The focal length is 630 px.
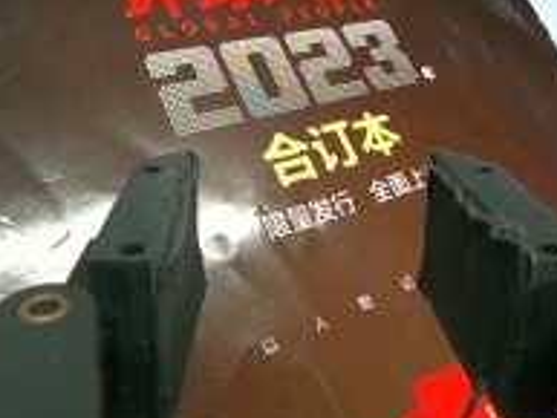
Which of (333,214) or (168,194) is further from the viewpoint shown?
(333,214)

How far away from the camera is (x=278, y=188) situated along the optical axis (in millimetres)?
147

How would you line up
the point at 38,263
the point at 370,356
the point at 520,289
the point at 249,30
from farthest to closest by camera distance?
1. the point at 249,30
2. the point at 370,356
3. the point at 38,263
4. the point at 520,289

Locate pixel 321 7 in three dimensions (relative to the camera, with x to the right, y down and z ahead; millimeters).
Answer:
(13, -58, 177)

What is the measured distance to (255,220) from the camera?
14.1cm

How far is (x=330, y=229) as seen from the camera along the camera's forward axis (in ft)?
0.49

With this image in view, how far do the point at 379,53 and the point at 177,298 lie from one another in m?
0.12

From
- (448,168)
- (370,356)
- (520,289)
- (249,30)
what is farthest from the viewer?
(249,30)

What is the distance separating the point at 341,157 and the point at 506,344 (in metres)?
0.09

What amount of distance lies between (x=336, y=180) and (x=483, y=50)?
8.0 centimetres

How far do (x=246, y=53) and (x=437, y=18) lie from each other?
71 millimetres

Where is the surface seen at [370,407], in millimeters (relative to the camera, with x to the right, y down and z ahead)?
(19, 41, 135)

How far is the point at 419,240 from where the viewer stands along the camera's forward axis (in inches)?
6.23

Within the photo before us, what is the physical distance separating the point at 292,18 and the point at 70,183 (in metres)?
0.08

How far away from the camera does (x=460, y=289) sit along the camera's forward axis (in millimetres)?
92

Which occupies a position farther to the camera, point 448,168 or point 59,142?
point 59,142

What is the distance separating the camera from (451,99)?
7.23 inches

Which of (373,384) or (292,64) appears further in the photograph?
(292,64)

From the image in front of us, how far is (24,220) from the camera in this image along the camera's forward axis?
0.396 ft

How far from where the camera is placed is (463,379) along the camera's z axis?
0.483ft

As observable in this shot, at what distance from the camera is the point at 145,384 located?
0.07 meters

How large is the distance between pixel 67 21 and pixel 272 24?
5.4 cm

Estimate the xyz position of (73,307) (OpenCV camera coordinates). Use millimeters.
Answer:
(-22, 11, 69)
